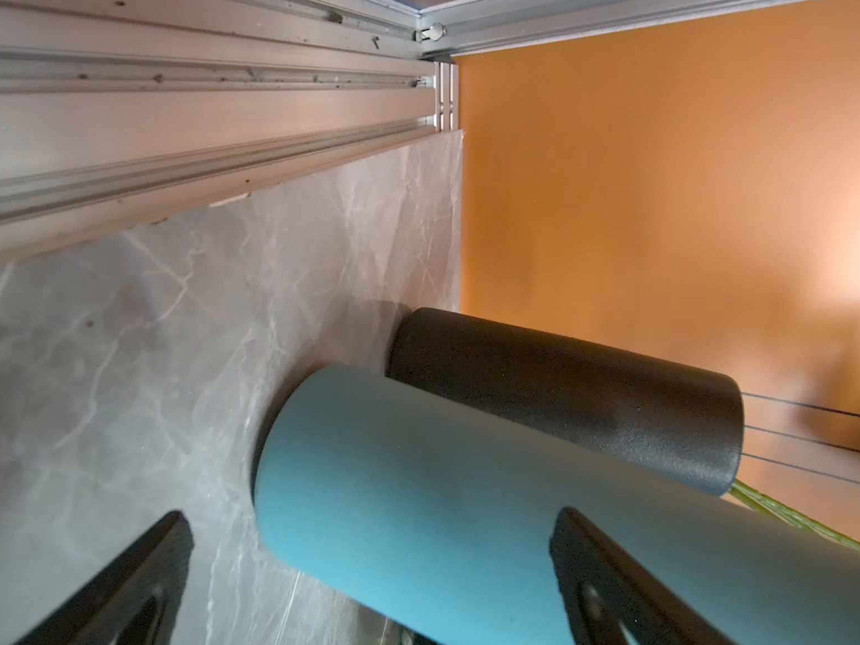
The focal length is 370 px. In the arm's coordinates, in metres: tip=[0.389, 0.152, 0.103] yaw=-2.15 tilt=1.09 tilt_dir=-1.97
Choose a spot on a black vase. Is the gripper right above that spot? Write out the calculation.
Black vase: pixel (650, 410)
Going straight down, the gripper lands at: (158, 432)
Gap right in the picture ≈ 0.182 m
Gap up in the picture ≈ -0.040 m (as if seen from straight overhead; perspective puts the point's pixel above the landing spot)
Picture right, in the arm's axes = (cos(yaw), sin(yaw)) = (cos(-2.15), sin(-2.15)) = (-0.547, -0.837)
Picture up, in the arm's axes = (-sin(yaw), cos(yaw)) = (0.837, -0.547)
Move = gap right × picture right + gap up × picture up = 0.182 × (-0.547, -0.837) + (-0.040) × (0.837, -0.547) = (-0.133, -0.130) m
Target = tip + move = (0.389, 0.152) + (-0.133, -0.130) = (0.256, 0.022) m
Distance to move = √((-0.133)² + (-0.130)²) = 0.186 m
Lined up (within 0.02 m)? 0.186 ≥ 0.02, so no
